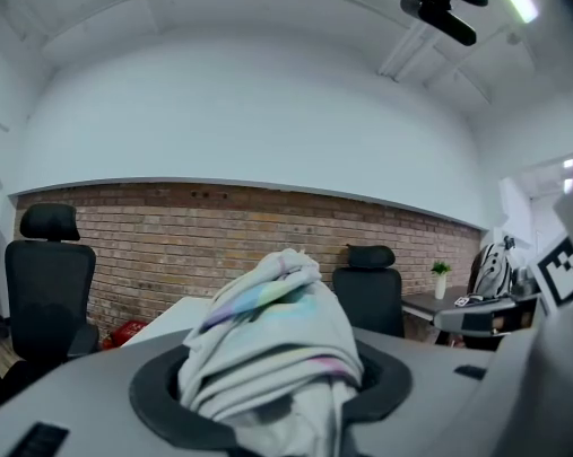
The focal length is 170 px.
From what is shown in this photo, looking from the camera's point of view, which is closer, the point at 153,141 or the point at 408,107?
the point at 153,141

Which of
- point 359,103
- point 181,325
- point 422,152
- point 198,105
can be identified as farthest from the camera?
point 422,152

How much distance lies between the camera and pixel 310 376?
0.06 metres

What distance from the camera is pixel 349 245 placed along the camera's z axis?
3.401 feet

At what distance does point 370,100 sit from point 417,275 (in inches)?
59.51

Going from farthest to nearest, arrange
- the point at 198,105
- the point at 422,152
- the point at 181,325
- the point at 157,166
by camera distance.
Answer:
the point at 422,152
the point at 198,105
the point at 157,166
the point at 181,325

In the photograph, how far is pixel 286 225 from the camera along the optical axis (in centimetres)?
106.2

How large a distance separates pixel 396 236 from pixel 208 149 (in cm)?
145.2

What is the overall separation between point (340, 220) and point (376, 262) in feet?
1.18

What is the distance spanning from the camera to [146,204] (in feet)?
2.91

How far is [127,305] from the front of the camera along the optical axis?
78.2 cm

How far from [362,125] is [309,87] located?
0.47 metres

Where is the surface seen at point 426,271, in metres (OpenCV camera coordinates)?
(1.291, 0.370, 1.317)

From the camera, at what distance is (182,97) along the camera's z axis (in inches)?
34.10

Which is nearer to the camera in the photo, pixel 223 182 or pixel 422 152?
pixel 223 182

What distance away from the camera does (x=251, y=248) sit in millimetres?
1000

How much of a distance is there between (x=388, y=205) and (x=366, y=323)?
88.5 cm

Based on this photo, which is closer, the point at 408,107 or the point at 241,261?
the point at 241,261

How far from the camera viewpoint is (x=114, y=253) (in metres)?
0.80

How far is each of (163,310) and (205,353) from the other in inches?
45.56

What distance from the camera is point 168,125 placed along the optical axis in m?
0.83

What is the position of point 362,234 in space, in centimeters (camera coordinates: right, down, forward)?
(53.9, 3.6, 117.6)

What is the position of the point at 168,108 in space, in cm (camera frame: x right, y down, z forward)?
(-73.7, -79.6, 84.2)
